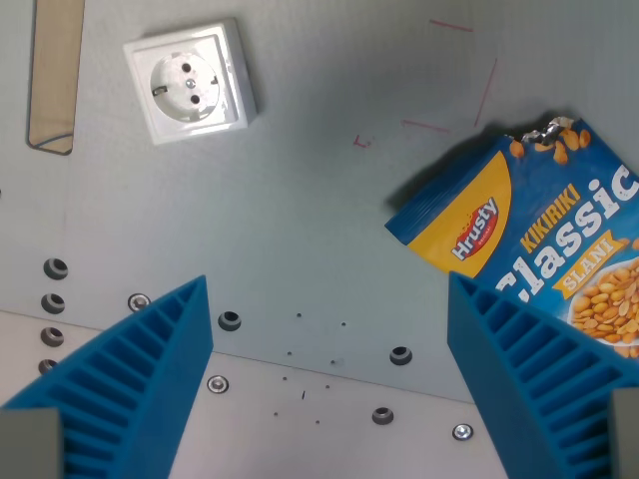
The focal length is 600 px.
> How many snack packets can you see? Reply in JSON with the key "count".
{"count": 1}
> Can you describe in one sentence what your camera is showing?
Between two blue ribbed gripper fingers, I see a grey metal surface with holes and screws, a white power socket, a blue and yellow snack packet and a brownish strip at the upper left.
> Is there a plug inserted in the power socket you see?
No, nothing is plugged into the socket.
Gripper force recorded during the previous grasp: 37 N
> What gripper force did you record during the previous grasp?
The gripper force recorded during the previous grasp was 37 N.
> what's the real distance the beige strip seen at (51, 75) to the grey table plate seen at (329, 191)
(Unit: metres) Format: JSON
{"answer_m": 0.201}
